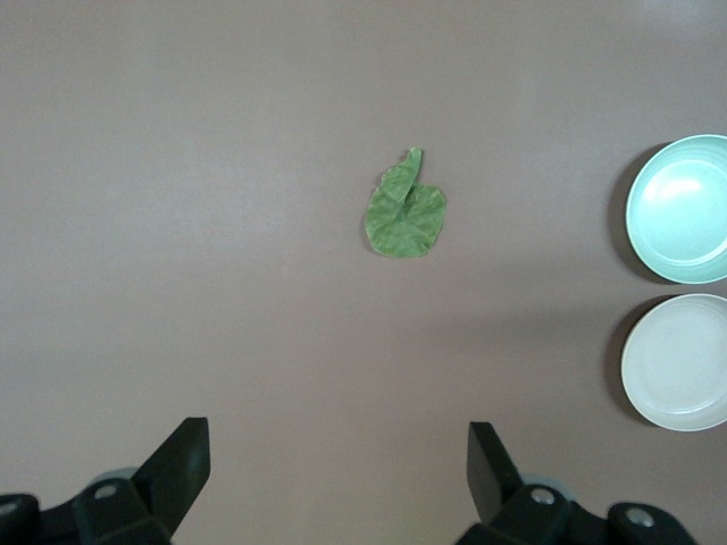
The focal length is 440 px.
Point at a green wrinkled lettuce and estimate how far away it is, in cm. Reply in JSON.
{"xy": [403, 211], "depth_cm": 59.6}
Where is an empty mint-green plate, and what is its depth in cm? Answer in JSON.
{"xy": [685, 210], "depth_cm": 60.0}
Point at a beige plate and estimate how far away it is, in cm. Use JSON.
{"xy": [679, 361], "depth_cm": 62.7}
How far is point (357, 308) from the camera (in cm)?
62.3
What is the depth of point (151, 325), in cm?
62.6
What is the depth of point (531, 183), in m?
0.604
